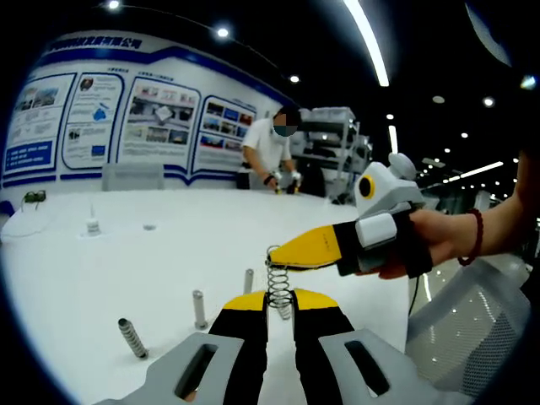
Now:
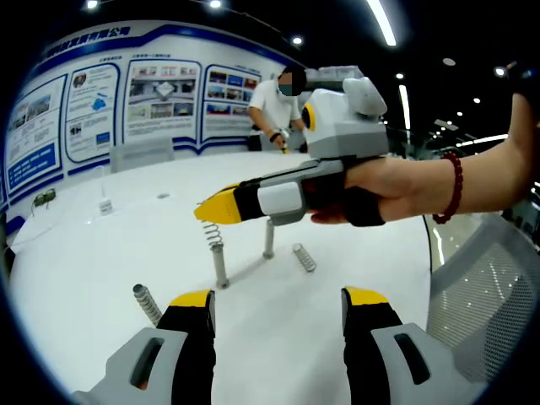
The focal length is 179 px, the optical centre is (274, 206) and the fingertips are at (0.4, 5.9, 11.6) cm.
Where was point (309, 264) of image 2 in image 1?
[286, 312]
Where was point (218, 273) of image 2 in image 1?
[197, 315]
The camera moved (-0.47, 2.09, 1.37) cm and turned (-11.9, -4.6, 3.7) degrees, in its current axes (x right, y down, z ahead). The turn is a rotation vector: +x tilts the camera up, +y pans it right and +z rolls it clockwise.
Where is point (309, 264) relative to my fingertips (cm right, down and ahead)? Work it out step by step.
Same point in image 1: (286, 312)
Lens distortion: too large to triangulate
Estimated depth ≈ 23.4 cm
Right of the camera ≈ 4.9 cm
Down from the camera ≈ 7.9 cm
Offset = (right, down, depth) - fingertips = (4.9, 7.9, 23.4) - (0.4, 5.9, 11.6) = (4.5, 2.0, 11.8) cm
Between the fingers? no
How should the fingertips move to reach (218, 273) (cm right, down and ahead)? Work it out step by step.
Same point in image 1: (197, 315)
Lens distortion: too large to triangulate
Estimated depth ≈ 18.3 cm
Right of the camera ≈ -6.3 cm
Down from the camera ≈ 7.5 cm
Offset = (right, down, depth) - fingertips = (-6.3, 7.5, 18.3) - (0.4, 5.9, 11.6) = (-6.7, 1.6, 6.7) cm
Between the fingers? no
